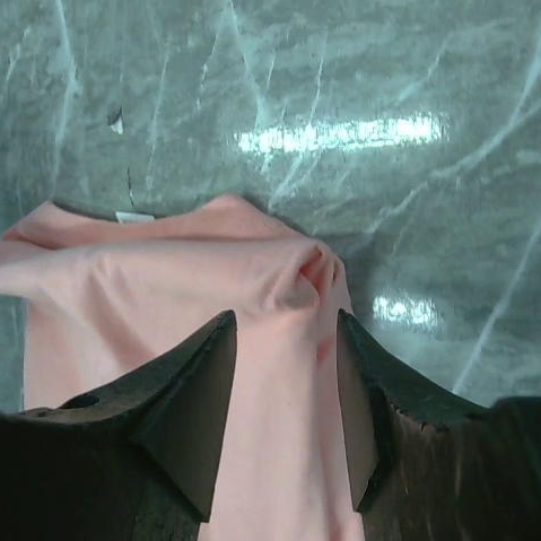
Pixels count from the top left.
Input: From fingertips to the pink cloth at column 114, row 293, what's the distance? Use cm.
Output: Around 9.5 cm to the pink cloth at column 114, row 293.
